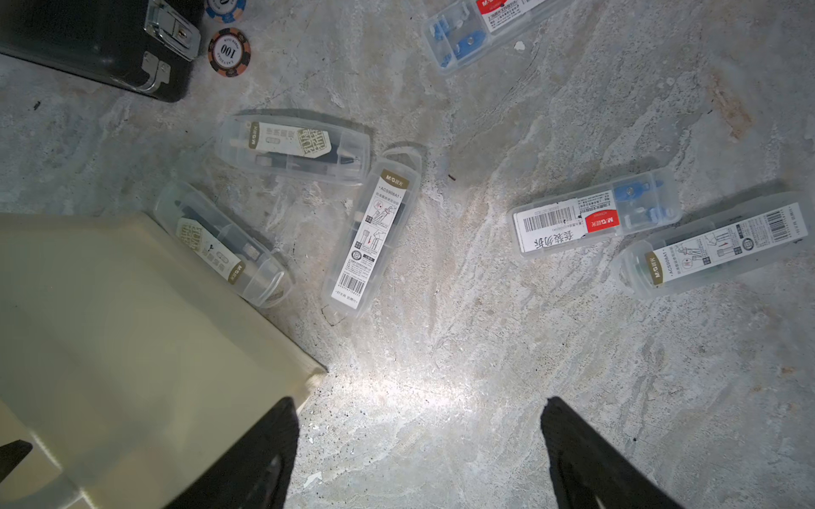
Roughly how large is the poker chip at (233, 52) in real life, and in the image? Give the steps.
True size ≈ 4.1 cm
Edges: (208, 52), (250, 52)
Size in pixels = 250 − 208 = 42 px
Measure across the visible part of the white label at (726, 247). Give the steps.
True size ≈ 2.5 cm
Edges: (720, 228), (731, 260)
Size in pixels = √((731 − 720)² + (260 − 228)²) = 34 px
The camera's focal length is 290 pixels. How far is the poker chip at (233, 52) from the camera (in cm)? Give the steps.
Depth = focal length × true size / size in pixels = 290 × 4.1 / 42 = 28.3 cm
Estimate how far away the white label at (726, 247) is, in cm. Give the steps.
Depth = focal length × true size / size in pixels = 290 × 2.5 / 34 = 21.3 cm
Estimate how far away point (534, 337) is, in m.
0.251
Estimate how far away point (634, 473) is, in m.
0.068
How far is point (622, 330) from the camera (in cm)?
24.6
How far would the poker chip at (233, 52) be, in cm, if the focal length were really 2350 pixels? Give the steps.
Depth = focal length × true size / size in pixels = 2350 × 4.1 / 42 = 229.4 cm
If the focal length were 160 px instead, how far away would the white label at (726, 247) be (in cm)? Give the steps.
Depth = focal length × true size / size in pixels = 160 × 2.5 / 34 = 11.8 cm
